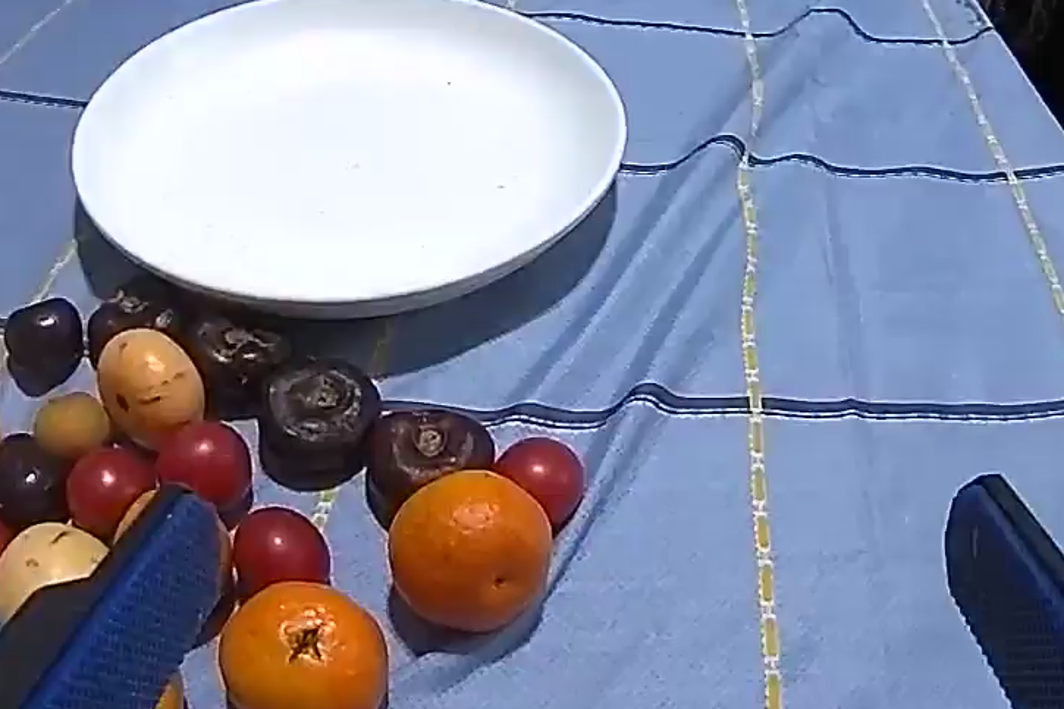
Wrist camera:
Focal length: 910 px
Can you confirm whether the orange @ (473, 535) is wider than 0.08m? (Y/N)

N

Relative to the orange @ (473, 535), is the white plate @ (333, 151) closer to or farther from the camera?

farther

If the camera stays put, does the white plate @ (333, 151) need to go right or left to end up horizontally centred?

right

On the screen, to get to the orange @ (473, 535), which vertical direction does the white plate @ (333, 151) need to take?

down

